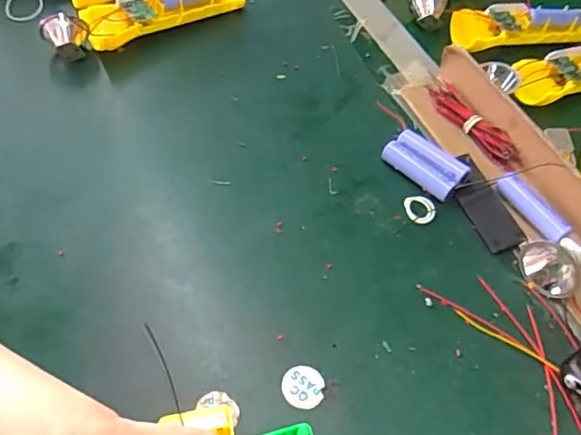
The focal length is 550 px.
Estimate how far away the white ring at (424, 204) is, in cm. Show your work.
Endpoints: (404, 210), (436, 210)
True size ≈ 2.5 cm
Apparent size = 436 - 404 = 32 px
Distance = focal length · true size / apparent size = 550 · 2.5 / 32 = 43.0 cm
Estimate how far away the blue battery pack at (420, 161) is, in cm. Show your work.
Endpoints: (390, 140), (457, 186)
True size ≈ 6.7 cm
Apparent size = √((457 - 390)² + (186 - 140)²) = 81 px
Distance = focal length · true size / apparent size = 550 · 6.7 / 81 = 45.5 cm
